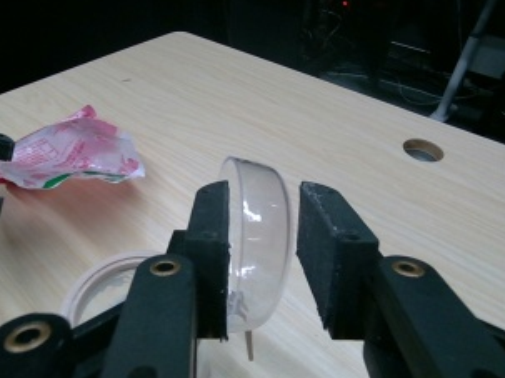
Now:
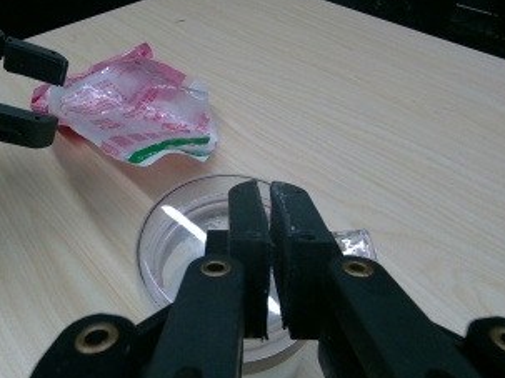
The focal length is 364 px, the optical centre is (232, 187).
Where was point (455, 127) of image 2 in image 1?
[356, 171]
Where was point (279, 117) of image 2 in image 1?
[207, 169]
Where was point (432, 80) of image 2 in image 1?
[341, 130]
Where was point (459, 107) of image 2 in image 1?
[361, 153]
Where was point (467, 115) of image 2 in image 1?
[367, 160]
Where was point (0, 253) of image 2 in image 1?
out of view
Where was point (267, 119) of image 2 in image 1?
[197, 171]
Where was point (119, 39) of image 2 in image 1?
[69, 99]
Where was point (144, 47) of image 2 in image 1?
[87, 109]
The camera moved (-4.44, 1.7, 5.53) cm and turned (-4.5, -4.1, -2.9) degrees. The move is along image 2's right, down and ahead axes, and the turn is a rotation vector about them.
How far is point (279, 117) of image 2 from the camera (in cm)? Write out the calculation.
Same point in image 1: (207, 169)
Lens distortion: small
With the camera's turn undone = (207, 169) rotated by (4.5, 4.1, 2.9) degrees = (235, 140)
Shift in x = 235 - 279 = -44 px
Pixels from centre = 235 - 232 = 3 px
Depth = (focal length × move right - pixels from centre × move ahead) / shift = (364 × (-4.44) - 3 × 5.53) / (-44) = (-1616.16 - 16.59) / (-44) = -1632.75 / (-44) = 37.1 cm
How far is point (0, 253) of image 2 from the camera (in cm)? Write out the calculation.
Same point in image 1: out of view, so can't triangulate
Depth by eye ≈ 26.6 cm
